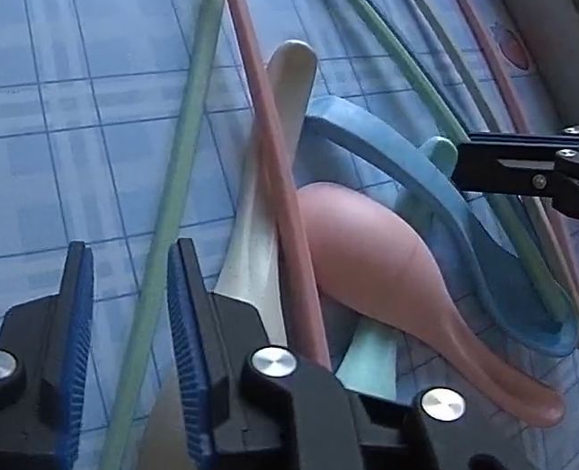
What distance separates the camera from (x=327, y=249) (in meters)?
0.168

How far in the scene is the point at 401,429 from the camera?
3.19 inches

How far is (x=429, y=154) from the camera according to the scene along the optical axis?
19.4cm

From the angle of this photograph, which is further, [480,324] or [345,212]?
[480,324]

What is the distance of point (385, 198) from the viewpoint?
19.9 centimetres

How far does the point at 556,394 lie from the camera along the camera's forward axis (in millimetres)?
207

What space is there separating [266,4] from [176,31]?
4.2 centimetres

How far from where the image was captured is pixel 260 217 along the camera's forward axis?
0.539ft

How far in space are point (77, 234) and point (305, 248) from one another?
0.214ft

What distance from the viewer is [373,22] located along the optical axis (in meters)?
0.217

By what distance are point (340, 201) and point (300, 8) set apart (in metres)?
0.082

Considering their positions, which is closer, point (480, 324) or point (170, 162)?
point (170, 162)

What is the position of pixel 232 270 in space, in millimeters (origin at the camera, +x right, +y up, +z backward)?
(-16, -10, -156)

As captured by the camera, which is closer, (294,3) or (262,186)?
(262,186)

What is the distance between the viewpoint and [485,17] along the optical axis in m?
0.270

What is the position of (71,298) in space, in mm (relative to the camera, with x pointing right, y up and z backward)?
(-38, -12, -93)

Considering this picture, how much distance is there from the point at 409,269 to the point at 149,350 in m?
0.082
